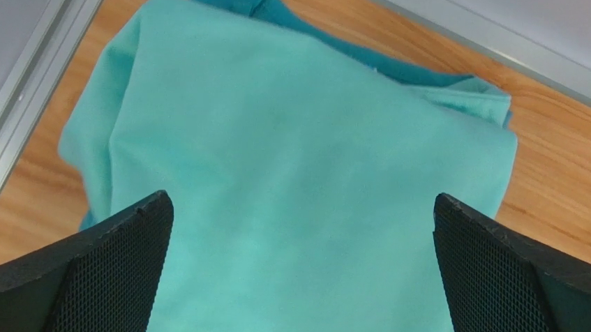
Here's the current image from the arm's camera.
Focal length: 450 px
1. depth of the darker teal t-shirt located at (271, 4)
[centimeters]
30.6
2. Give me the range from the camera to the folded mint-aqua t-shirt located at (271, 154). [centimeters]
25.8
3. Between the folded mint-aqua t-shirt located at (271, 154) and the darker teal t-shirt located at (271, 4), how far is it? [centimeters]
11.4
